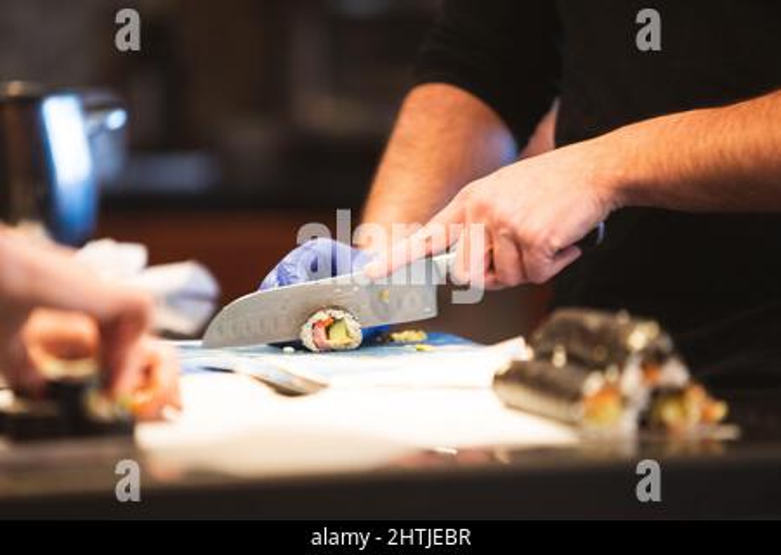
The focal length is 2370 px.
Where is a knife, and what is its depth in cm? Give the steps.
Pixel: (337, 293)
Endpoints: (205, 335), (601, 241)
Span in pixels = sqrt((601 - 205)^2 + (335 - 241)^2) = 407 px
True span: about 30.9 cm
Distance = focal length * true span / span in pixels = 2370 * 30.9 / 407 = 179.9 cm
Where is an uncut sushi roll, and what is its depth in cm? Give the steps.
Pixel: (332, 332)
Endpoints: (301, 333), (360, 330)
Span in pixels = sqrt((360 - 301)^2 + (333 - 330)^2) = 59 px
True span: about 4.5 cm
Distance = focal length * true span / span in pixels = 2370 * 4.5 / 59 = 180.8 cm
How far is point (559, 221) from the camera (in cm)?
173.1
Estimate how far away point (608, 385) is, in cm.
138.6
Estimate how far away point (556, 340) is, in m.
1.43
